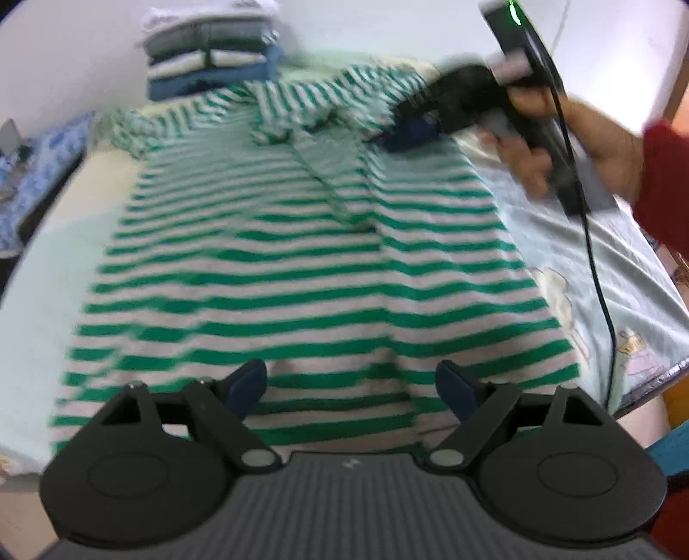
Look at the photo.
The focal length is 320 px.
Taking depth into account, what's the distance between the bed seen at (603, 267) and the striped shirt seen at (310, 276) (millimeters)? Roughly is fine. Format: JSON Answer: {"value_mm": 289}
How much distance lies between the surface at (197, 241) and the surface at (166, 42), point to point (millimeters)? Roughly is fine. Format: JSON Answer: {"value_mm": 435}
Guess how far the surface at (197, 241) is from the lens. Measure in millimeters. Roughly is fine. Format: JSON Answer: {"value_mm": 237}
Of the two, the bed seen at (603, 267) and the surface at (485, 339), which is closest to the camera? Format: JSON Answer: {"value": "surface at (485, 339)"}
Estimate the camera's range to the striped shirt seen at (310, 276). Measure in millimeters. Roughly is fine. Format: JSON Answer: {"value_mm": 217}
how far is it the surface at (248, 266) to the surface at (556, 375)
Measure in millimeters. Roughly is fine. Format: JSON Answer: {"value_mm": 223}
